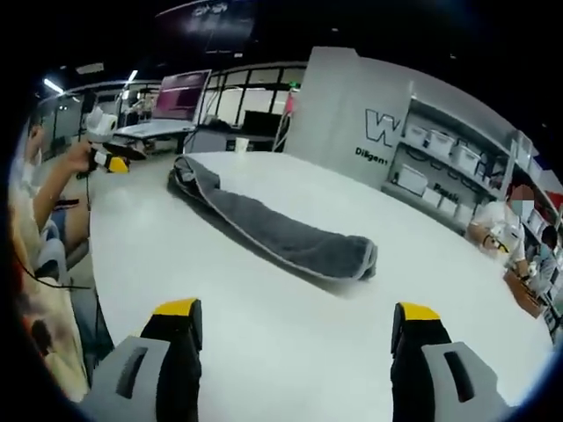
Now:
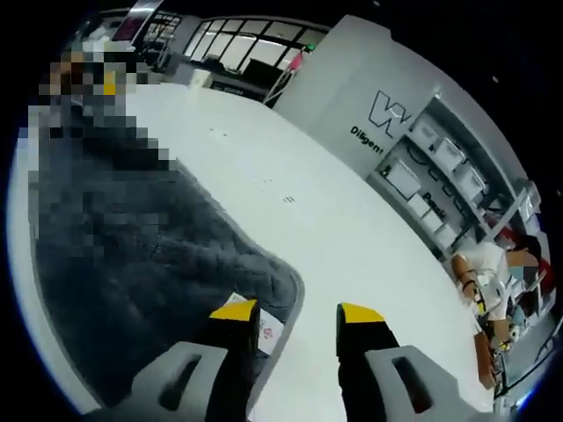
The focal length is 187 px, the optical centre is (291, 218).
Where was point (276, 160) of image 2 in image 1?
[328, 193]
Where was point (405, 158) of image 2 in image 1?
[407, 161]
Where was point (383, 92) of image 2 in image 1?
[370, 109]
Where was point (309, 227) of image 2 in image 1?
[361, 219]
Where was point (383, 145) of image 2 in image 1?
[386, 156]
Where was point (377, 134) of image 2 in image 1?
[378, 148]
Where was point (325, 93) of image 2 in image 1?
[323, 126]
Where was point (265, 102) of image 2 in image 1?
[274, 149]
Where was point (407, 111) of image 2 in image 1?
[395, 118]
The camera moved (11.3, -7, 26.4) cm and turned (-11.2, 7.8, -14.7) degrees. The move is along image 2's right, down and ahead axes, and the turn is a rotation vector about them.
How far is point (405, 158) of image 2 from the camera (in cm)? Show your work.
In image 1: (407, 161)
Lens distortion: too large to triangulate
Depth: about 194.6 cm
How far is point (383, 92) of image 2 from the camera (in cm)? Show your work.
In image 1: (370, 109)
Lens distortion: too large to triangulate
Depth: about 178.6 cm
